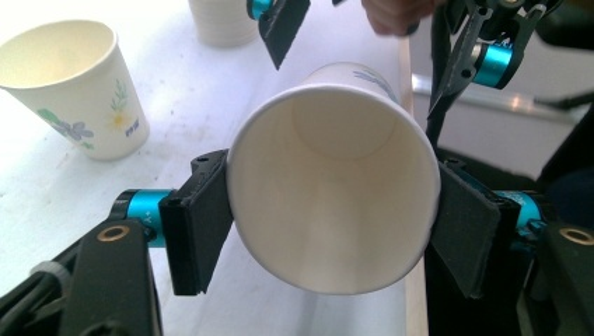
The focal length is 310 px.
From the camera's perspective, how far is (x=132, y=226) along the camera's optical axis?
0.070 meters

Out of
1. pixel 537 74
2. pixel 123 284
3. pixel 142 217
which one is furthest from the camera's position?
pixel 537 74

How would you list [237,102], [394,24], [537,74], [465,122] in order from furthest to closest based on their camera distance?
[537,74] > [465,122] > [237,102] > [394,24]

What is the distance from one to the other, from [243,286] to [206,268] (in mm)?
114

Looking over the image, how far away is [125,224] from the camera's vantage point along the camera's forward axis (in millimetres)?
70

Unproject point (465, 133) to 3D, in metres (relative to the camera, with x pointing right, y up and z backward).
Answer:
(0.578, 0.117, -1.037)

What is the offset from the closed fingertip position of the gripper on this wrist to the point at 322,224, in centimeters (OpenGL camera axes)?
(0.0, -1.4, -0.2)

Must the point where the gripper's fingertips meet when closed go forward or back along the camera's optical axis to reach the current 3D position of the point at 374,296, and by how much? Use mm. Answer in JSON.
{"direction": "forward", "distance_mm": 69}

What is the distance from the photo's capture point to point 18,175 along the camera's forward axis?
0.229m

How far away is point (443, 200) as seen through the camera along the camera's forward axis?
0.279ft

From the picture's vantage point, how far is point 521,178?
35.5 centimetres

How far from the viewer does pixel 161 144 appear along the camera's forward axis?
0.247 m

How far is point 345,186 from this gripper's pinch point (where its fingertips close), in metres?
0.026

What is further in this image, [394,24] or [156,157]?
[156,157]

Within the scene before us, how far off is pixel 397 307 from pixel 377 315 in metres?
0.013

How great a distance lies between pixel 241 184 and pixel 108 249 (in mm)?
42

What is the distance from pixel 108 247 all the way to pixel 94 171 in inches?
8.10

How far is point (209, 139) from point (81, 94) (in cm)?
9.2

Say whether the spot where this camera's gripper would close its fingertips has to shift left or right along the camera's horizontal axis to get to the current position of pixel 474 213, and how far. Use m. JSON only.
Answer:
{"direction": "right", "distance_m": 0.032}

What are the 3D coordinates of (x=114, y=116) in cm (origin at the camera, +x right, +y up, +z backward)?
(-12.6, 3.5, -20.8)

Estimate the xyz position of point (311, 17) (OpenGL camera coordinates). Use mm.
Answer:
(17, 179, -360)

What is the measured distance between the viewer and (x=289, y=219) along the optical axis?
111 mm

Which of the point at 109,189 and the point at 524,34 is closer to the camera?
the point at 524,34

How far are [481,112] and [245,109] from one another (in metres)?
1.096

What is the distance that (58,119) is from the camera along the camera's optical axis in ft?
0.625

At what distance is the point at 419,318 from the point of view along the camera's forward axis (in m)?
0.175

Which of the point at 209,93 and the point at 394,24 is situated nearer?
the point at 394,24
